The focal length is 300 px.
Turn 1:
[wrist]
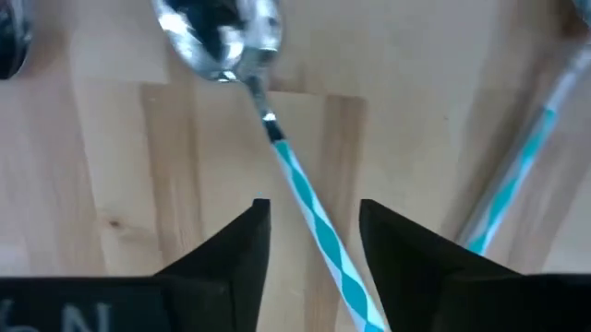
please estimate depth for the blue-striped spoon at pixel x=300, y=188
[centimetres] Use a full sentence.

In camera coordinates, the blue-striped spoon at pixel x=300, y=188 has a depth of 13.7 cm.

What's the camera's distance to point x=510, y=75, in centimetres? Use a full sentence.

In this image, the depth of point x=510, y=75 is roughly 12.8 cm.

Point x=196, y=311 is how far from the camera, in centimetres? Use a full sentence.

The distance between the lens and point x=196, y=311 is 4.2 cm.

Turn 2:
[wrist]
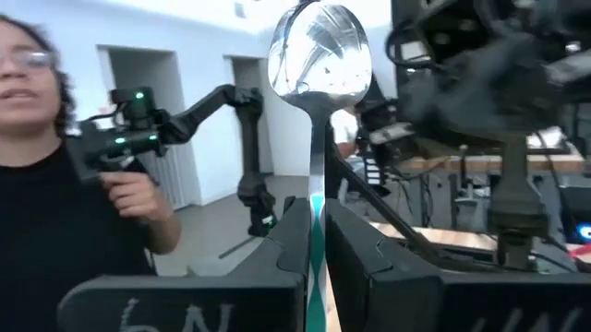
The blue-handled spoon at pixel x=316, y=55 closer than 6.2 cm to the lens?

Nope.

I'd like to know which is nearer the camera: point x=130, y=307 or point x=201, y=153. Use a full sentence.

Of point x=130, y=307 and point x=201, y=153, the shallower in depth is point x=130, y=307.

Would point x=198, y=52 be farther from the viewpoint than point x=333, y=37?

Yep.

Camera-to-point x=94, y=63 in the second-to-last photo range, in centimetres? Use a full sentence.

The camera sees point x=94, y=63 in the second-to-last photo at a depth of 13.2 cm.

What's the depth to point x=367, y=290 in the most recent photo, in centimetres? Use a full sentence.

The camera depth at point x=367, y=290 in the most recent photo is 6.2 cm.

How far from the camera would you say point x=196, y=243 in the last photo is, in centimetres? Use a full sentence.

The photo places point x=196, y=243 in the last photo at a depth of 279.4 cm.

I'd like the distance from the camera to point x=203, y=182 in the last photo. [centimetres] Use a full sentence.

Looking through the camera, point x=203, y=182 in the last photo is about 390.8 cm away.

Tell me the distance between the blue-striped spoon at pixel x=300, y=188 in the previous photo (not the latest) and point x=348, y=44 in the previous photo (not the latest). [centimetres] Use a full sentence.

The actual distance between the blue-striped spoon at pixel x=300, y=188 in the previous photo (not the latest) and point x=348, y=44 in the previous photo (not the latest) is close to 6.6 cm.

